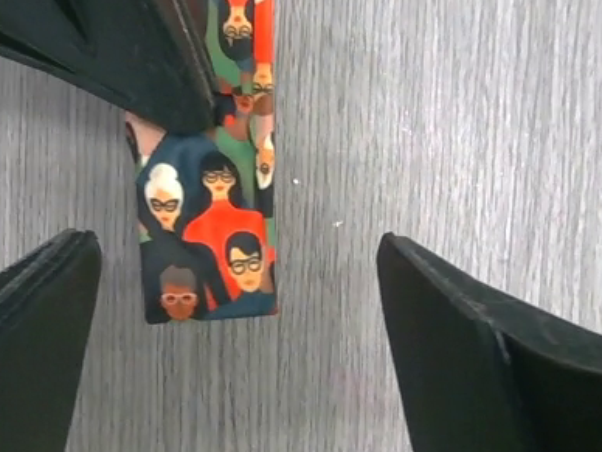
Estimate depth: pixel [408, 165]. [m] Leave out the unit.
0.195
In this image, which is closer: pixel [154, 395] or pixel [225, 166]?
pixel [225, 166]
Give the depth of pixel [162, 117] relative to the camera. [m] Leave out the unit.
0.160
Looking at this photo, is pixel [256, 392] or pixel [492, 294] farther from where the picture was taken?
pixel [256, 392]
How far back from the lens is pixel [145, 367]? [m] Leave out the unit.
0.198
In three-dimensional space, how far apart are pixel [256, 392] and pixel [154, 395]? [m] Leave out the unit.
0.033
